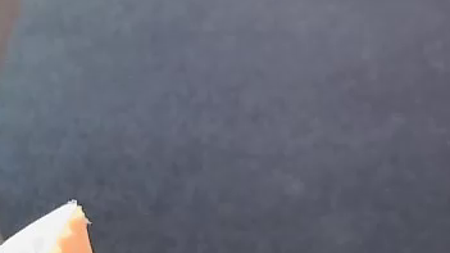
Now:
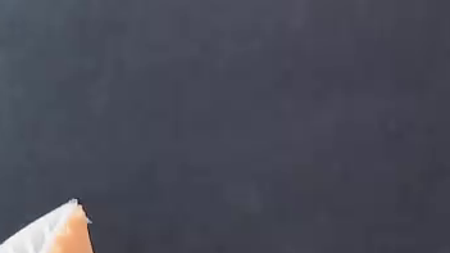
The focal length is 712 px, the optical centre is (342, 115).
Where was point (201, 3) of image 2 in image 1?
[272, 25]
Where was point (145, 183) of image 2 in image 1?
[187, 155]
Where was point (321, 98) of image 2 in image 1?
[379, 111]
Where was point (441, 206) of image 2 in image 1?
out of view
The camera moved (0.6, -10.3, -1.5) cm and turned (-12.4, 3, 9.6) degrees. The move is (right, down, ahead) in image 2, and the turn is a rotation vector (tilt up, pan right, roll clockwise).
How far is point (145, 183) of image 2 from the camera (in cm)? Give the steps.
Match in image 1: (187, 155)
Lens distortion: too large to triangulate
Depth by eye ≈ 48.6 cm
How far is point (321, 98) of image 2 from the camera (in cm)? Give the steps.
Match in image 1: (379, 111)
Lens distortion: small
With the camera's turn undone = (379, 111) rotated by (12.4, -3, -9.6) degrees = (328, -48)
Disparity in y = -48 - 98 = -146 px
Pixels from centre = -48 - 115 = -163 px
Depth = (focal length * move down - pixels from centre * move ahead) / disparity = (712 * (-10.3) - (-163) * (-1.5)) / (-146) = (-7333.6 - 244.5) / (-146) = -7578.1 / (-146) = 51.9 cm
